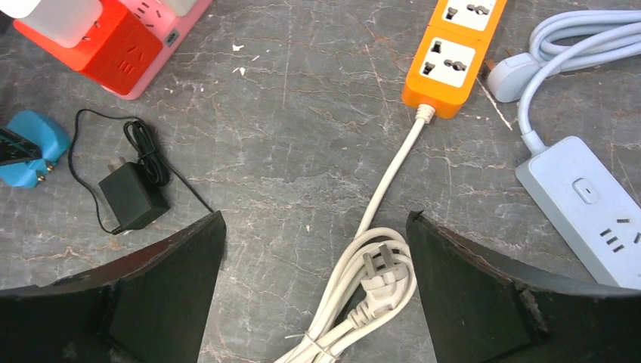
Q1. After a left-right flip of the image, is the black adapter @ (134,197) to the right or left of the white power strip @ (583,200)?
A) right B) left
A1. A

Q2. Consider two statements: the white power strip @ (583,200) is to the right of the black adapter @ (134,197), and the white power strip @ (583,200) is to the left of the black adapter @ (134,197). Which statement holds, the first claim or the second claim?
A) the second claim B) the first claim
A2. B

